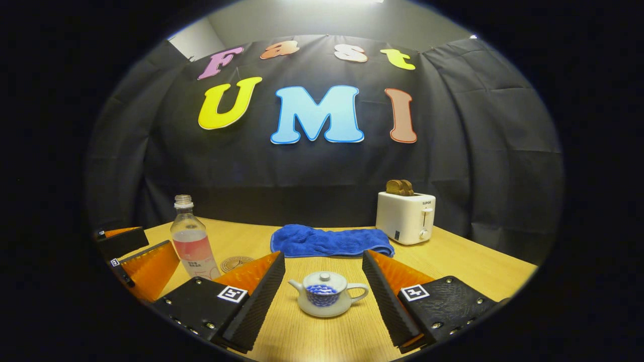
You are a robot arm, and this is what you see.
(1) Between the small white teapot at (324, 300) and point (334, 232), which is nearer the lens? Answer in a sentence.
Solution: Between point (334, 232) and the small white teapot at (324, 300), the one that comes first in depth is the small white teapot at (324, 300).
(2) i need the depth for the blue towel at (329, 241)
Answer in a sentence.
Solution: From the viewpoint of this photo, the blue towel at (329, 241) is 43.4 centimetres away.
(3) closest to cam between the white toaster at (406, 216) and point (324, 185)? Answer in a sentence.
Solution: In the depth comparison of the white toaster at (406, 216) and point (324, 185), the closer one is the white toaster at (406, 216).
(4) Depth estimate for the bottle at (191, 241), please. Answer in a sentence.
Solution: The bottle at (191, 241) has a depth from the camera of 15.6 centimetres.
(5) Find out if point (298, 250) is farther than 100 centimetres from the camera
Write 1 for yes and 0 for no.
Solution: 0
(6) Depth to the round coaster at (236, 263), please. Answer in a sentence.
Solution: The image puts the round coaster at (236, 263) at a depth of 30.7 centimetres.
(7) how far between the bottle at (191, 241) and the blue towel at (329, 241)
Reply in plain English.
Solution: Straight-line distance, the bottle at (191, 241) to the blue towel at (329, 241): 35.7 centimetres.
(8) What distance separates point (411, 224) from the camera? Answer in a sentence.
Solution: The distance between the lens and point (411, 224) is 40.1 centimetres.
